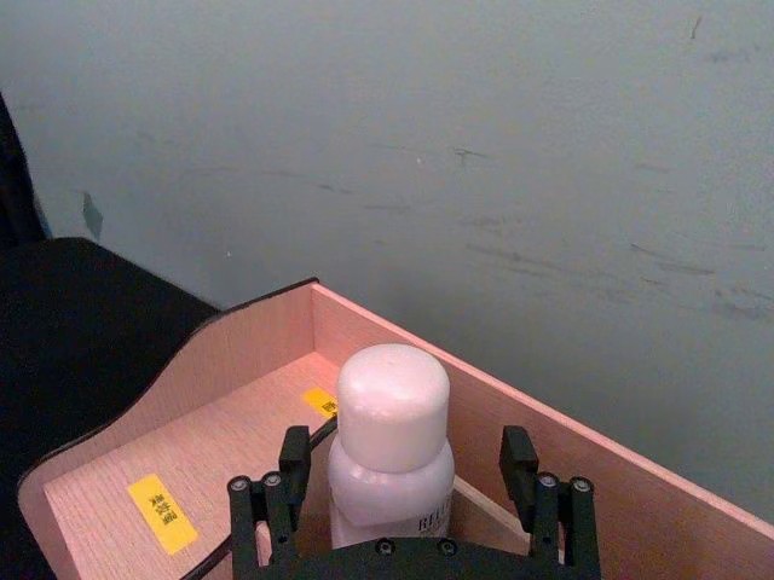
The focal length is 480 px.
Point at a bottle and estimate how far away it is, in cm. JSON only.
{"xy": [391, 462], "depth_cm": 14.2}
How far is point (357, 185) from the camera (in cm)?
35.9
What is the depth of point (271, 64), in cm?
36.5
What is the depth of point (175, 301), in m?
0.57
